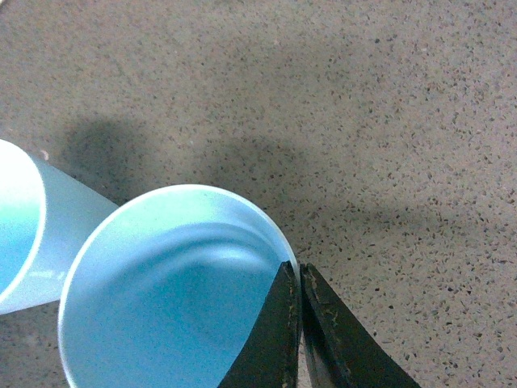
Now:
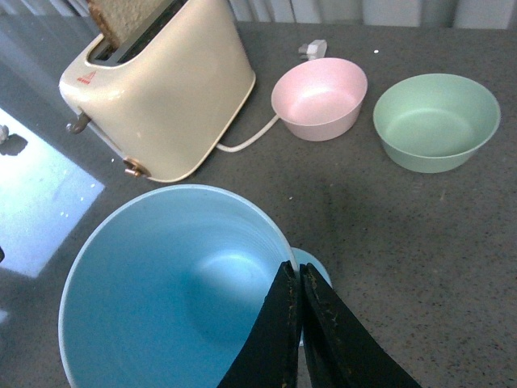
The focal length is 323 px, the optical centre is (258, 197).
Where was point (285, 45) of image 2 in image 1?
out of view
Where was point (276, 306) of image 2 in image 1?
on the gripper
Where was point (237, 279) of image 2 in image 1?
moved
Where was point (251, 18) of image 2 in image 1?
out of view
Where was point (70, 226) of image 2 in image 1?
out of view
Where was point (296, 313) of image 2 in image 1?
on the gripper
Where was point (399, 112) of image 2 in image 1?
out of view
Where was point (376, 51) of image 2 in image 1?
out of view
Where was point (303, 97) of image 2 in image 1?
out of view
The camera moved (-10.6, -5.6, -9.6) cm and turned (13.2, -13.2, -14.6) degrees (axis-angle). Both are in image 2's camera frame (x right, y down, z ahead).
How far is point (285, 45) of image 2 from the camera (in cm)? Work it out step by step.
Same point in image 1: out of view, so can't triangulate
Depth by eye: about 52.8 cm
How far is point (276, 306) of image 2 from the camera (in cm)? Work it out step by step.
Same point in image 1: it moves with the camera, so can't triangulate
Depth by eye: about 7.7 cm
